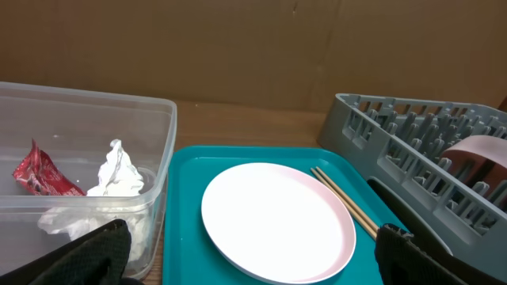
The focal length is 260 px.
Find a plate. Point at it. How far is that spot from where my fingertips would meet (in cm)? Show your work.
Where the fingertips would meet: pixel (251, 234), depth ≈ 9.5 cm
Plate: pixel (279, 224), depth ≈ 31.6 cm
Ahead = object depth - fingertip depth = 31.6 - 9.5 = 22.1 cm
Right of the fingertips ≈ 3.2 cm
Down from the fingertips ≈ 6.6 cm
Distance = √(ahead² + right² + down²) = √(22.1² + 3.2² + 6.6²) = 23.3 cm
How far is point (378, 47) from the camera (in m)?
0.61
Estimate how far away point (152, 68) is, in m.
0.55
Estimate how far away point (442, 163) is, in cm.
36.5
